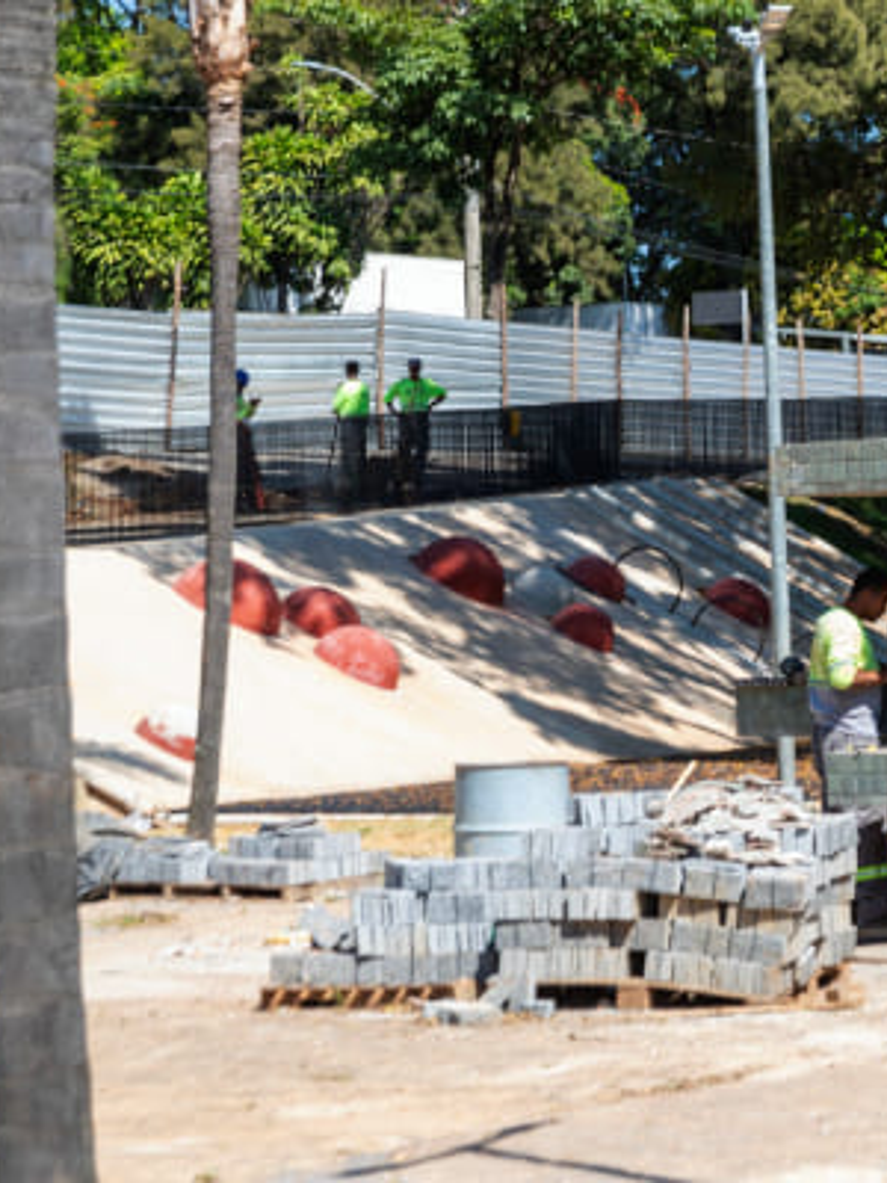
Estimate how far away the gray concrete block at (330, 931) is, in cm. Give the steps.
Edge pixels: (300, 926), (355, 926)
Actual span ≈ 33.8 cm
Span in the image = 355 − 300 = 55 px
Focal length ≈ 2380 px
Depth = focal length × actual span / span in the image = 2380 × 33.8 / 55 = 1462.6 cm
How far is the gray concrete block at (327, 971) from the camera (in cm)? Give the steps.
Edge pixels: (303, 969), (356, 969)
Actual span ≈ 31.9 cm
Span in the image = 356 − 303 = 53 px
Depth = focal length × actual span / span in the image = 2380 × 31.9 / 53 = 1432.5 cm
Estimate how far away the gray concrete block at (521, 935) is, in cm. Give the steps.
Edge pixels: (494, 935), (554, 933)
Actual span ≈ 35.1 cm
Span in the image = √((554 − 494)² + (935 − 933)²) = 60 px
Depth = focal length × actual span / span in the image = 2380 × 35.1 / 60 = 1392.3 cm
